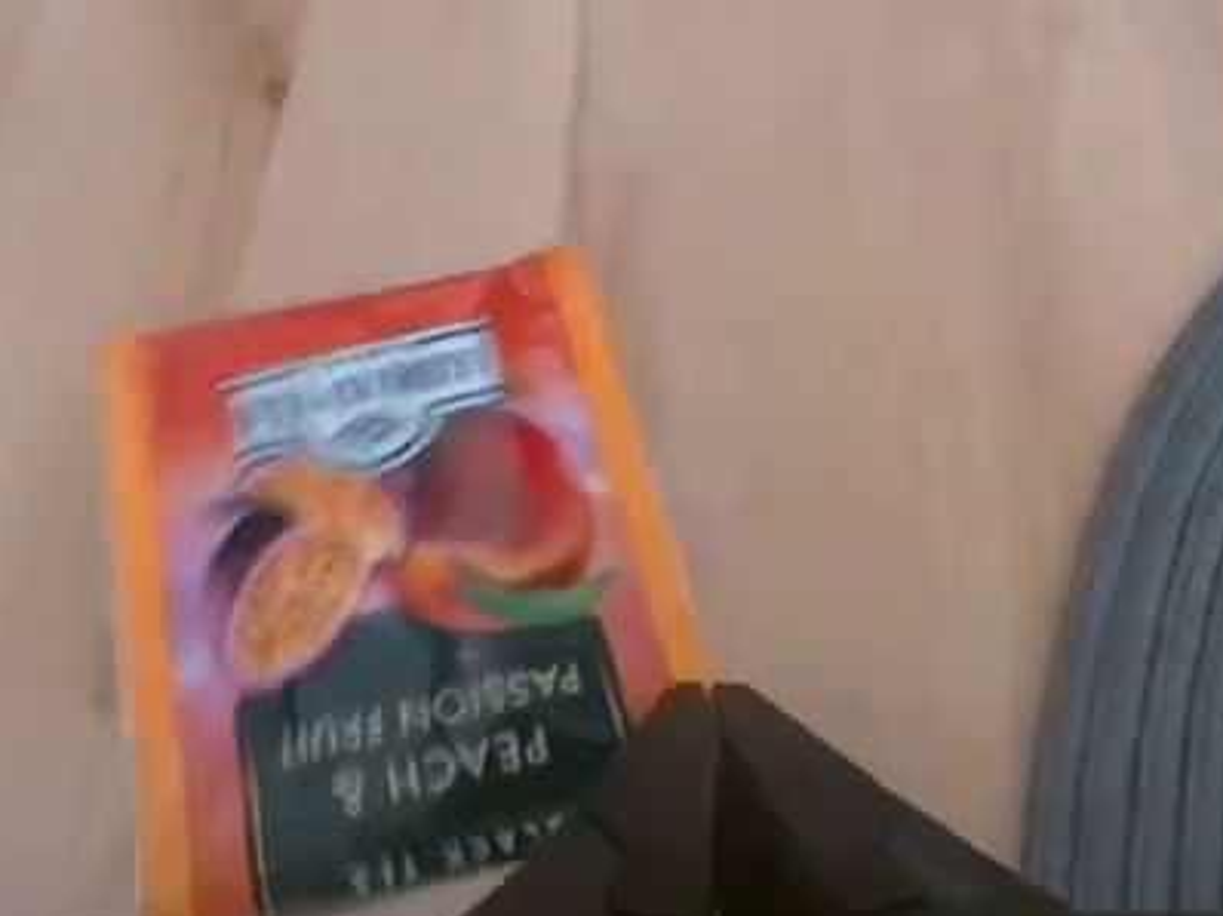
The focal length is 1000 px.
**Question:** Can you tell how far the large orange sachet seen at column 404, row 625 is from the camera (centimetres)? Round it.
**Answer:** roughly 11 centimetres

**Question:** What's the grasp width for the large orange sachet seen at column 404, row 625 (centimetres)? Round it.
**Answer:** roughly 6 centimetres

